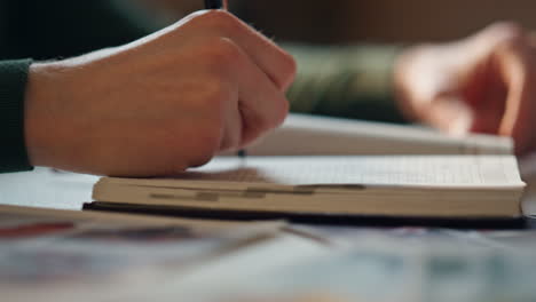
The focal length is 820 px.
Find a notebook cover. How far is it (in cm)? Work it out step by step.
Pixel: (310, 215)
Edge pixels: (84, 208), (527, 225)
Span in pixels = sqrt((527 - 84)**2 + (225 - 208)**2) = 443 px
Real span ~ 19.3 cm
Distance from the camera = focal length * real span / span in pixels = 820 * 19.3 / 443 = 35.7 cm
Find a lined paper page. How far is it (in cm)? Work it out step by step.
Pixel: (367, 169)
Edge pixels: (186, 174), (515, 169)
Span in pixels = sqrt((515 - 186)**2 + (174 - 169)**2) = 329 px
Real span ~ 17.0 cm
Distance from the camera = focal length * real span / span in pixels = 820 * 17.0 / 329 = 42.4 cm
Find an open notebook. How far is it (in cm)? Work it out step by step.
Pixel: (326, 189)
Edge pixels: (93, 192), (522, 185)
Span in pixels = sqrt((522 - 93)**2 + (192 - 185)**2) = 429 px
Real span ~ 19.6 cm
Distance from the camera = focal length * real span / span in pixels = 820 * 19.6 / 429 = 37.5 cm
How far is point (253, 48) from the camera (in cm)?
42.9
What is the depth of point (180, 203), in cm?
37.3
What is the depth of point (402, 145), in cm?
53.1
